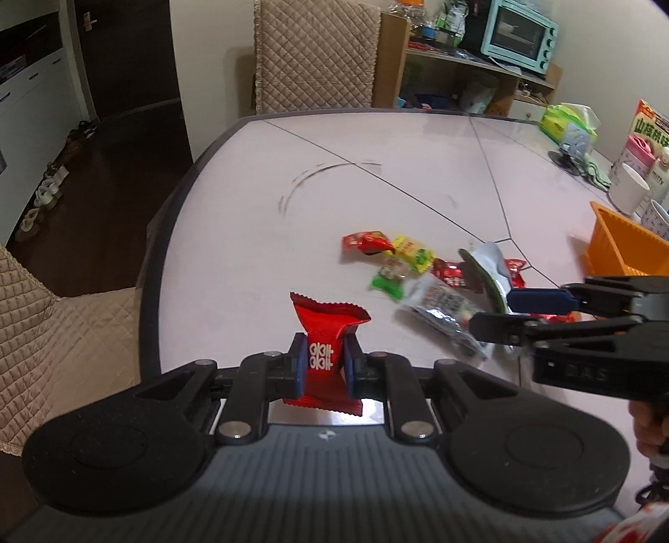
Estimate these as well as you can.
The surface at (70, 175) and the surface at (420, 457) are 247 centimeters apart.
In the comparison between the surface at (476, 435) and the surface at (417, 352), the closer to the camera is the surface at (476, 435).
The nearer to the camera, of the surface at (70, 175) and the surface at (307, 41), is the surface at (307, 41).
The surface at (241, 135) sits 44 centimeters from the camera.
